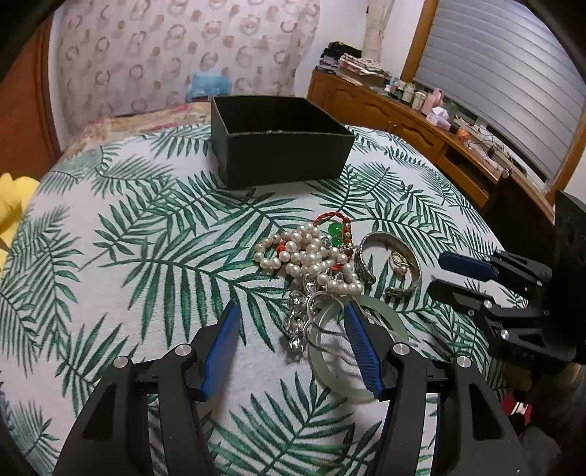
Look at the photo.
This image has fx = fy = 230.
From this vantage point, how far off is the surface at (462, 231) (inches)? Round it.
around 10 inches
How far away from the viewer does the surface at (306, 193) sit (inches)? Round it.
around 9 inches
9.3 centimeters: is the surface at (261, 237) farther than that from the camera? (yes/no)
yes
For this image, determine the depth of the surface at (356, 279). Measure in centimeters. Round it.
around 15 centimeters
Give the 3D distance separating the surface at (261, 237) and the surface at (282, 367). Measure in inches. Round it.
around 4 inches
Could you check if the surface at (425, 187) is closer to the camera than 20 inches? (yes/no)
yes
